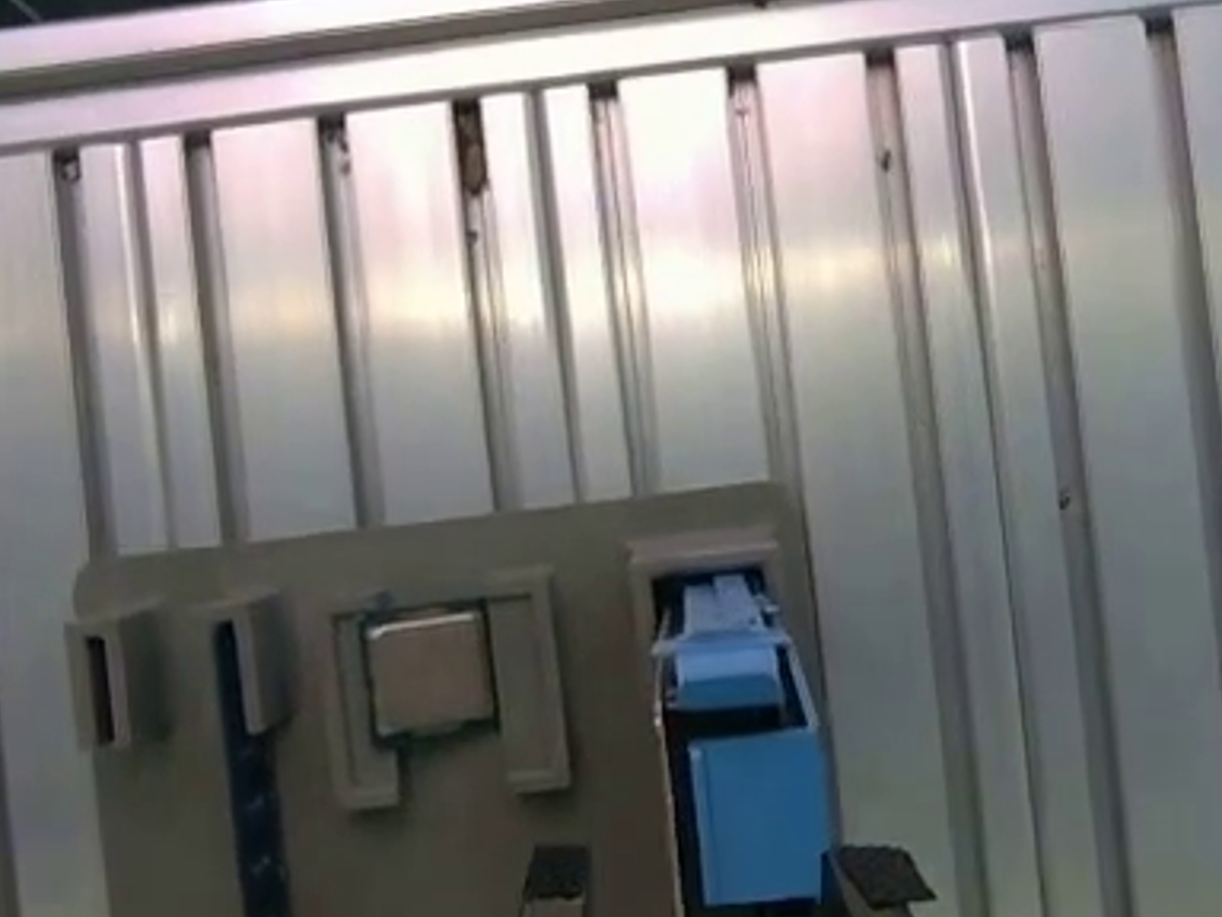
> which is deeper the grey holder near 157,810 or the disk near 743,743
grey holder
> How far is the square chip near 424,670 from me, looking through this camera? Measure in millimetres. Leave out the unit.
345
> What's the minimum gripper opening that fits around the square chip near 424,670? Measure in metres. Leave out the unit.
0.033
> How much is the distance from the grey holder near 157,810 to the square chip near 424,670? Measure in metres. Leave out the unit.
0.090
